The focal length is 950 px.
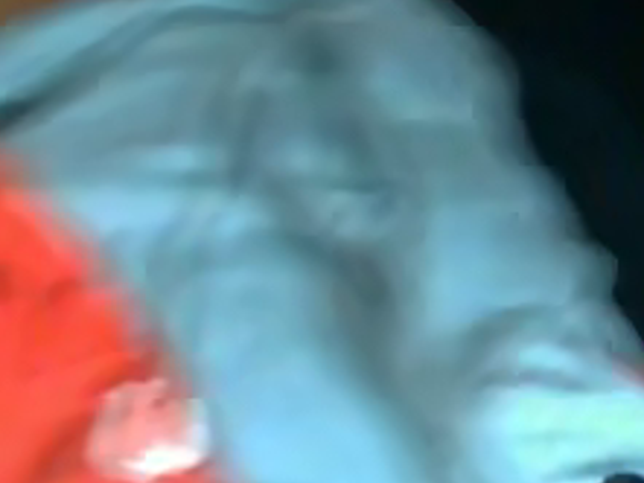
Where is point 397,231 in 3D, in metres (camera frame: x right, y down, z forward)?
(0.026, -0.004, 0.354)

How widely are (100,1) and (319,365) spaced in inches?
7.28

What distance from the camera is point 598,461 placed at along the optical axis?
1.117 ft

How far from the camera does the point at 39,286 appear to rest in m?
0.334

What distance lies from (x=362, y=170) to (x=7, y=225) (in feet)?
0.439

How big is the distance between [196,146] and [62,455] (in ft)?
0.399

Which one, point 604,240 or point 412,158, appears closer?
point 412,158

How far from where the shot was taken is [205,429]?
319mm

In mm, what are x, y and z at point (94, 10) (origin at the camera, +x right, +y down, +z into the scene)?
(-97, -100, 392)

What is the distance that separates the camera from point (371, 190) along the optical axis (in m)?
0.360

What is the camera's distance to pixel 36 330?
0.335 metres

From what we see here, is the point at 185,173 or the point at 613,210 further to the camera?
the point at 613,210

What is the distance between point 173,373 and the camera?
1.066 ft

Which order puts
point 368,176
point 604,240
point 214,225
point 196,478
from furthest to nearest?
point 604,240
point 368,176
point 214,225
point 196,478

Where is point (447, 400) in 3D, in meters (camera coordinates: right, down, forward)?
(0.040, 0.052, 0.333)

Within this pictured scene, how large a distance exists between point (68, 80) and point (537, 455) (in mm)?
222

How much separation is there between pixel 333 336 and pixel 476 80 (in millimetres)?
140

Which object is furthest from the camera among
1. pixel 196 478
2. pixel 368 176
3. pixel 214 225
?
pixel 368 176

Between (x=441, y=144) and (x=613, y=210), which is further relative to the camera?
(x=613, y=210)

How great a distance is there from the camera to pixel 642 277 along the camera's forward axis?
0.406 metres

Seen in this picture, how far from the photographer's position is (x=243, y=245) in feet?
1.117

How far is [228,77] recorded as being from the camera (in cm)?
37.1

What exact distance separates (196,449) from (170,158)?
10.5 cm
